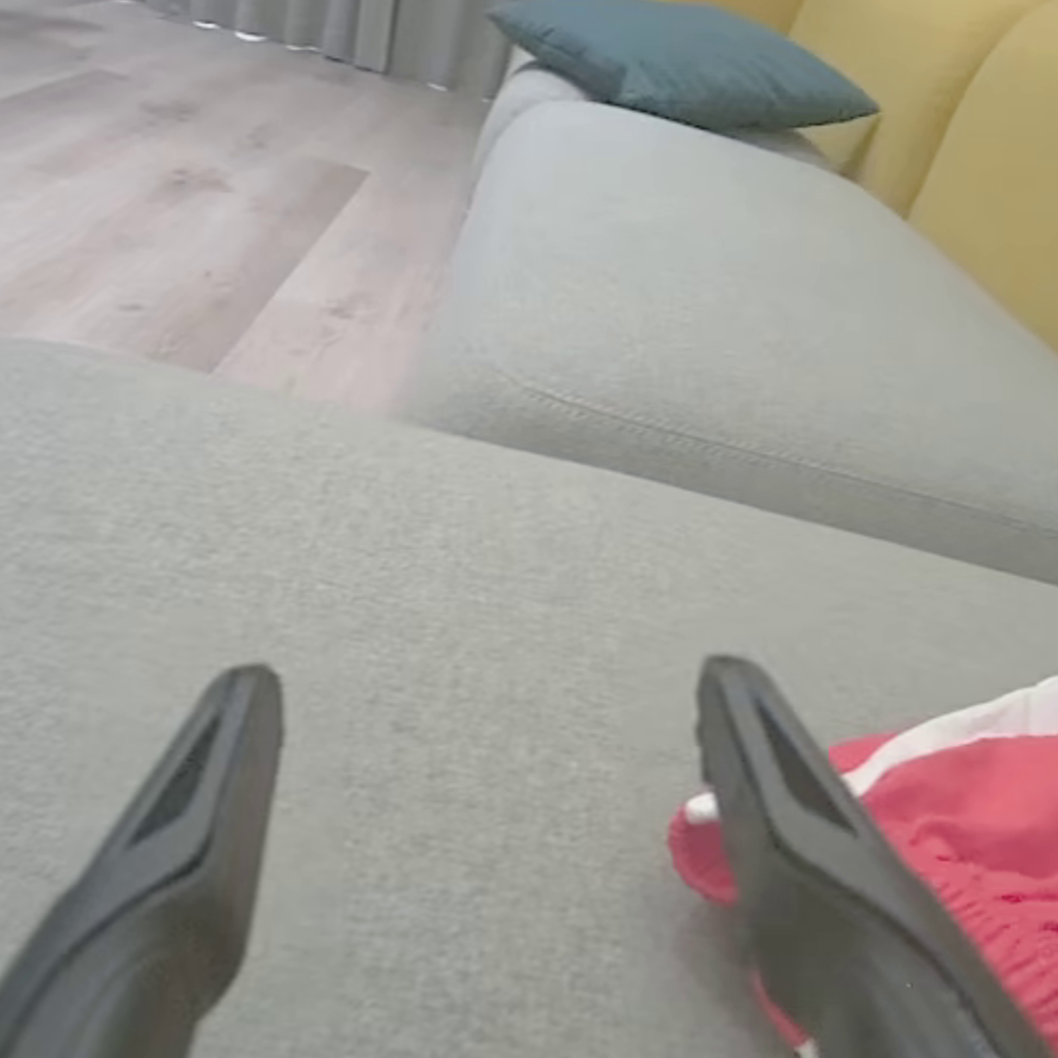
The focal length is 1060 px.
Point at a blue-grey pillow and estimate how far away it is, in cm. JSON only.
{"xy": [680, 61], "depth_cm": 157.2}
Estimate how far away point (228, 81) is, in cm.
276.0
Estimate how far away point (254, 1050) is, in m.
0.203
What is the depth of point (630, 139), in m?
1.262
